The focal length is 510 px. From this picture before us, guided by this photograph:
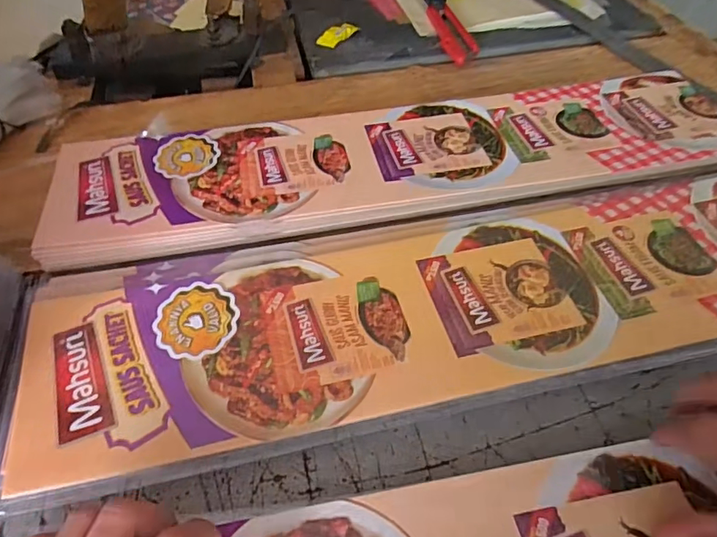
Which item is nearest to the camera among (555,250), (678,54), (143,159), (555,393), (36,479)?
(36,479)

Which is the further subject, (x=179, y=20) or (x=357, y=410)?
(x=179, y=20)

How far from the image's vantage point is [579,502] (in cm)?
26.0

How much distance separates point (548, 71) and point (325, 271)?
330 millimetres

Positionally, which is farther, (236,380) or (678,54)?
(678,54)

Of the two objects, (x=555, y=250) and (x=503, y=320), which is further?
(x=555, y=250)

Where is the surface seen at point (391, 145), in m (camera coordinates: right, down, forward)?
(0.027, -0.102, 0.424)

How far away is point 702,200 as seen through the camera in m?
0.400

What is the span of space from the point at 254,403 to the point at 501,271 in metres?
0.186

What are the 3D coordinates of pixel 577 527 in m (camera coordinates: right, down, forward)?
(0.105, 0.125, 0.253)

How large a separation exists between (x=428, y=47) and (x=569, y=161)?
233 millimetres

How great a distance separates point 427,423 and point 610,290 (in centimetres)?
15.5

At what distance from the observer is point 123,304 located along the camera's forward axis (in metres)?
0.323

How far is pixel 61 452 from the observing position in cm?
26.4

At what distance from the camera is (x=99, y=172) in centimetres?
39.5

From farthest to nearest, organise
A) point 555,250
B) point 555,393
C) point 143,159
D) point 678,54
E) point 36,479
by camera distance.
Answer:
point 678,54 > point 143,159 > point 555,250 > point 555,393 > point 36,479

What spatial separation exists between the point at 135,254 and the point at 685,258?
38.1cm

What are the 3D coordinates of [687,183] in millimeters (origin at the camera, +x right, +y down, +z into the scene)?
(253, -65, 410)

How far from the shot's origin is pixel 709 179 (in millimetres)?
410

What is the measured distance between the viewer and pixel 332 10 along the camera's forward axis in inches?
24.93

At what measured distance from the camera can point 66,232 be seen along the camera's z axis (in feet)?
1.154

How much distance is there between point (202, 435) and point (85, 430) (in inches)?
2.54

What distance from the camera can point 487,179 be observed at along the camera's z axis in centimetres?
39.7
